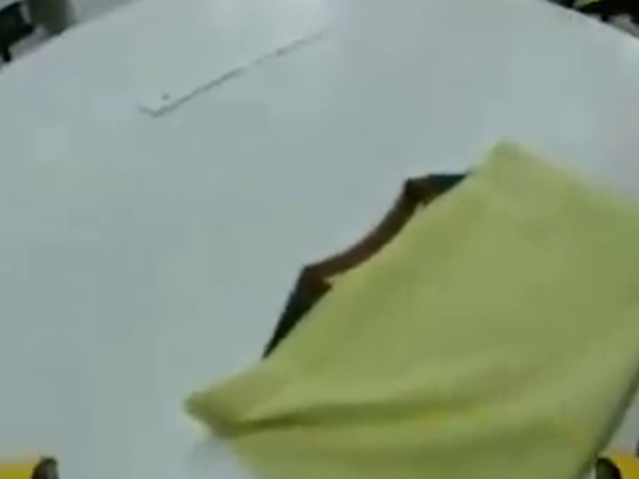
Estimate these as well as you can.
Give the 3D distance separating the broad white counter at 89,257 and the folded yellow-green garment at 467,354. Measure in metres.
0.312 metres.
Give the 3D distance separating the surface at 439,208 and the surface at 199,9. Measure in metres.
0.678 metres.
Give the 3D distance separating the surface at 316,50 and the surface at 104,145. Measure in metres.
0.302 metres.
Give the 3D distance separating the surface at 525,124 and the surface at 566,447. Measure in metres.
0.337 metres.
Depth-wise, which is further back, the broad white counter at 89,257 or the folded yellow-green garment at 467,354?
The broad white counter.
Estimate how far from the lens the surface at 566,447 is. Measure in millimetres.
223 millimetres.
